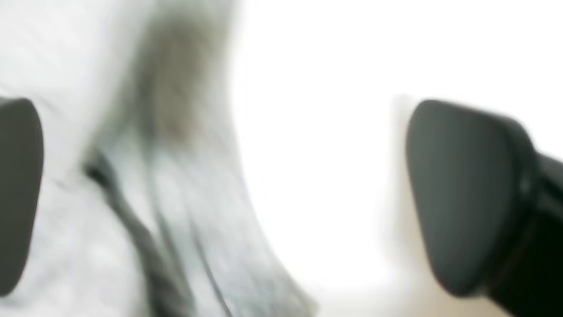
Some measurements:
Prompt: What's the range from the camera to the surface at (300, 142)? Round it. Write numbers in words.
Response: Six inches

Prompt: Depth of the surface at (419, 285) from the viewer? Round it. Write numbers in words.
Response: Six inches

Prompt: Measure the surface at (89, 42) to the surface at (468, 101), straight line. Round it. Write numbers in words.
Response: Five inches

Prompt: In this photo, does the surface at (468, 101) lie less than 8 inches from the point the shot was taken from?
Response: Yes

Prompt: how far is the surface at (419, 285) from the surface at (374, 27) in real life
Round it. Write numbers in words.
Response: Three inches

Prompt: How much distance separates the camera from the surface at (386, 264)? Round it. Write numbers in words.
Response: Six inches

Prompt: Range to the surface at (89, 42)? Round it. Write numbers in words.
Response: Seven inches

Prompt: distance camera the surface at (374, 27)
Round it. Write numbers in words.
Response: Six inches

